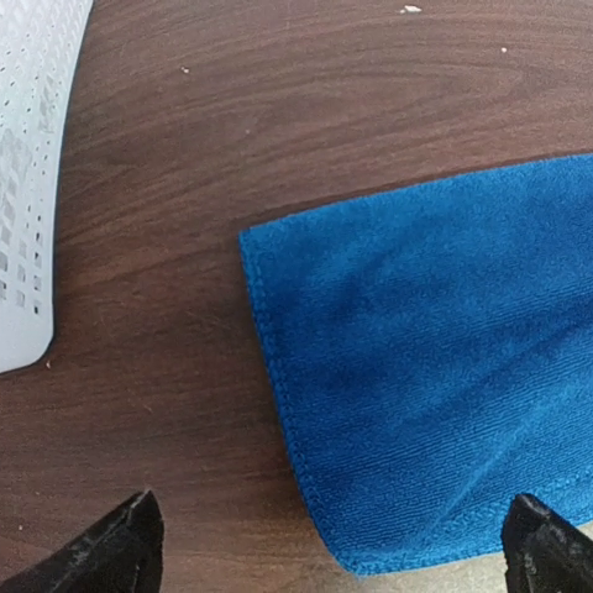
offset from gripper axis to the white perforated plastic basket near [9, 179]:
left: 125 mm, up: 81 mm
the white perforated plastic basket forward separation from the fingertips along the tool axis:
69 mm
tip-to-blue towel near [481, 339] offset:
right: 54 mm, up: 17 mm, forward: 64 mm
